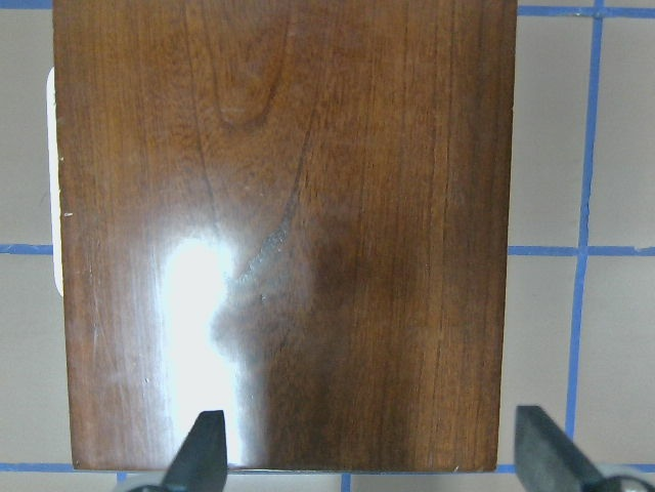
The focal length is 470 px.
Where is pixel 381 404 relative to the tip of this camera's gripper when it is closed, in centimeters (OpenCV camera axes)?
(1.8, 3.6, 12.5)

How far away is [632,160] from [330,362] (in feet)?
1.330

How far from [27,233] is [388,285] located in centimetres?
40.2

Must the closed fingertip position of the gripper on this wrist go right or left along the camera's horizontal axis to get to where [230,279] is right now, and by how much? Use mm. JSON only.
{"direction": "left", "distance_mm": 70}

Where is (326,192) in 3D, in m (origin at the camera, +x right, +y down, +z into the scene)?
(-0.002, -0.032, 0.272)

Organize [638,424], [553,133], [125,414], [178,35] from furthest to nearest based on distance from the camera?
[638,424] → [553,133] → [125,414] → [178,35]

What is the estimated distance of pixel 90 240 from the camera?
0.892 ft

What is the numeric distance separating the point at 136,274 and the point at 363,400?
153mm

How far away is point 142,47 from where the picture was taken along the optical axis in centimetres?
26.3

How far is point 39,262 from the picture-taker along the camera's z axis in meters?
0.486

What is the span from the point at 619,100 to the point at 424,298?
0.361 m

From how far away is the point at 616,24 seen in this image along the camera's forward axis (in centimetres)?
47.2

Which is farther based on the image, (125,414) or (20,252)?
(20,252)

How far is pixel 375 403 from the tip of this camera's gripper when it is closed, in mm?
131

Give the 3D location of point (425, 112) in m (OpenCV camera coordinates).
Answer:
(0.054, -0.077, 0.269)

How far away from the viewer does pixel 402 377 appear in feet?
0.931

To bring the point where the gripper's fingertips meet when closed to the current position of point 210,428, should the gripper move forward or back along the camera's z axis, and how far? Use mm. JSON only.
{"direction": "back", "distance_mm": 29}

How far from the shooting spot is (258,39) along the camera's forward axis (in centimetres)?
26.4

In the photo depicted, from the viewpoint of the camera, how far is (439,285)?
0.278 meters

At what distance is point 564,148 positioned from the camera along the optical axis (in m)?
0.484

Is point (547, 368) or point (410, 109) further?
point (547, 368)

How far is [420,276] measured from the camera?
278mm

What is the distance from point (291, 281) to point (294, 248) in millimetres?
19

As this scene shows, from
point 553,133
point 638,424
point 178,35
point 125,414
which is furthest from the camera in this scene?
point 638,424

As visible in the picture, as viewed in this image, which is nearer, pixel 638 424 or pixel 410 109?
pixel 410 109

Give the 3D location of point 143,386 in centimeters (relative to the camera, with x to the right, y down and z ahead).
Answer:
(-11.0, 8.2, 28.1)

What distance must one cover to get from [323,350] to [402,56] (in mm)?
174
